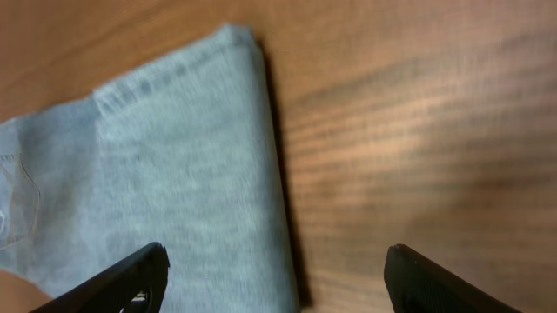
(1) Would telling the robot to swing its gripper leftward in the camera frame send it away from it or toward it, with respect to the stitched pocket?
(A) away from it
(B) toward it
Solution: (B)
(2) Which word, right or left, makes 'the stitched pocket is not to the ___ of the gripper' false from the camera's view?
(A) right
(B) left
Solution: (B)
